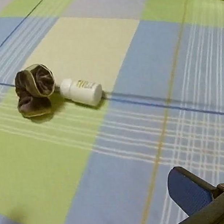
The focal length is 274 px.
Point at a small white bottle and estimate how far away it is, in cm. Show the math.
Pixel: (82, 91)
Endpoints: (59, 87), (102, 96)
Size in pixels = sqrt((102 - 59)**2 + (96 - 87)**2) = 44 px
True size ~ 5.3 cm
Distance = focal length * true size / size in pixels = 274 * 5.3 / 44 = 33.0 cm
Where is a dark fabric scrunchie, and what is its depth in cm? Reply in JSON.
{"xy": [34, 93], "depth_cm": 31.1}
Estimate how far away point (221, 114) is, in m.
0.283
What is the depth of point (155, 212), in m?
0.227
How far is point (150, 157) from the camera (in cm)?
26.8
